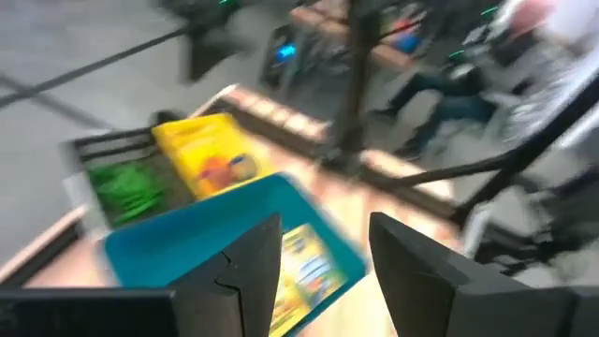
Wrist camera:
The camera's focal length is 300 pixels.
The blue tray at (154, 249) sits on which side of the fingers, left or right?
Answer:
With the gripper as reference, the blue tray sits to the left.
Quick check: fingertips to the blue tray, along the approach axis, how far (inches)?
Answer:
The approach depth from the fingertips to the blue tray is about 8.1 inches.
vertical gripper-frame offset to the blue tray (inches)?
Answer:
In the wrist camera image, the vertical offset of the blue tray from the gripper's pointing line is 6.0 inches down.
